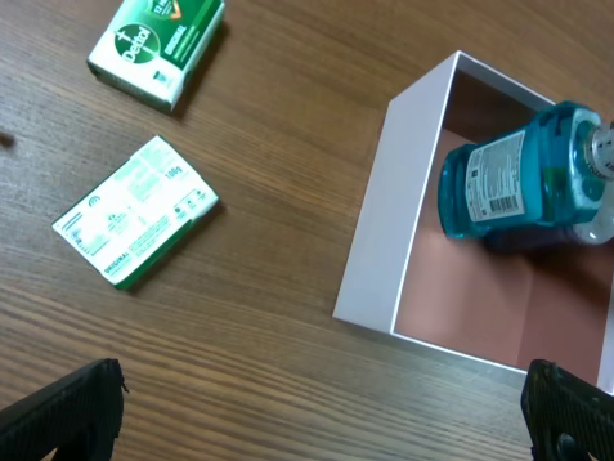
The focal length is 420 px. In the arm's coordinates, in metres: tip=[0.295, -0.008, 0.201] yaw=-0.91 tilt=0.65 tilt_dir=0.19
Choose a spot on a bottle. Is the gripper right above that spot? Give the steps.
Bottle: pixel (525, 179)
Going straight down, the gripper lands at: (222, 310)
Gap right in the image: about 0.178 m
Gap up in the image: about 0.089 m
Image right, in the arm's axes = (cos(yaw), sin(yaw)) = (cos(-0.91), sin(-0.91)) = (0.614, -0.790)
Image up, in the arm's axes = (-sin(yaw), cos(yaw)) = (0.790, 0.614)
Move = gap right * image right + gap up * image up = 0.178 * (0.614, -0.790) + 0.089 * (0.790, 0.614) = (0.180, -0.086) m
Target = tip + move = (0.295, -0.008) + (0.180, -0.086) = (0.475, -0.094) m
Distance to move = sqrt(0.180^2 + (-0.086)^2) = 0.199 m
Lined up (within 0.02 m)? 0.199 >= 0.02, so no
